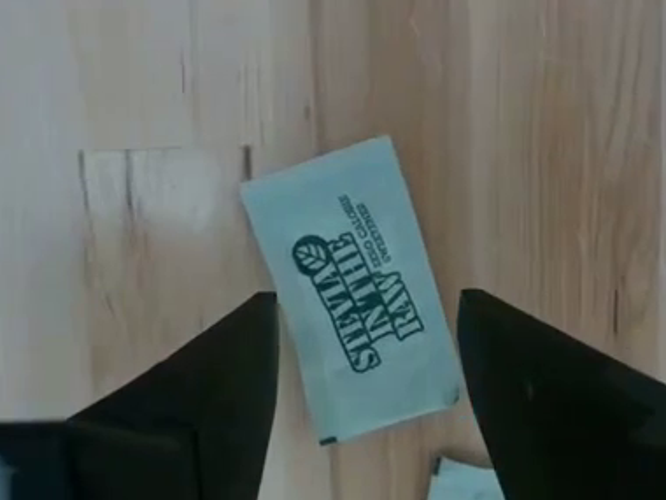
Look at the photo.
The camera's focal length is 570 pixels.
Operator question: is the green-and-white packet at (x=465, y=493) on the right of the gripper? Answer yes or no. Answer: yes
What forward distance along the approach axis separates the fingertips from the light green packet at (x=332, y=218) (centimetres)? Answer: about 2.2 cm
